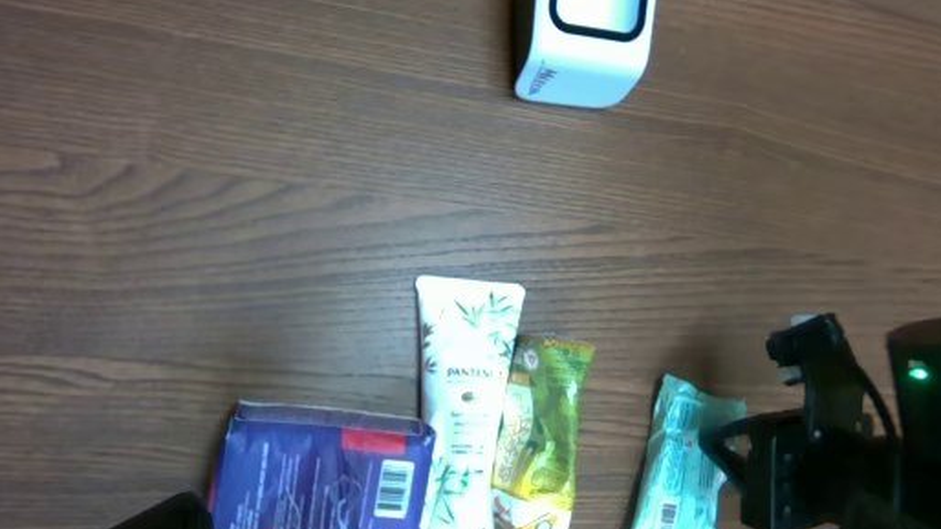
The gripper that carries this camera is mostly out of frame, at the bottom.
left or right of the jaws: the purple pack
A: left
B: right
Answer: A
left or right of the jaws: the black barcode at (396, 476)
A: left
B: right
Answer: A
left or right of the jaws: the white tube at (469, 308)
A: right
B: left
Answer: B
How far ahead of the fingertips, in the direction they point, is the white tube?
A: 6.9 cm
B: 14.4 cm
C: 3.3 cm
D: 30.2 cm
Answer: D
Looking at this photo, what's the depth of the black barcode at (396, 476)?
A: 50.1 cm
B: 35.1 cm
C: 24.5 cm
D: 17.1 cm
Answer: B
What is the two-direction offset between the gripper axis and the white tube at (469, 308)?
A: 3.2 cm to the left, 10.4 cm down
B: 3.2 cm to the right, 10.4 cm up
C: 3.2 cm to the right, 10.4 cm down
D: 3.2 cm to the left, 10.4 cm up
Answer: A
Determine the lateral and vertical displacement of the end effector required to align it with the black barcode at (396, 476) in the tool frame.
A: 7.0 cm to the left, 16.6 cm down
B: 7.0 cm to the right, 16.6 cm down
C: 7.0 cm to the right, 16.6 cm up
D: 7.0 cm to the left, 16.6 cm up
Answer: A
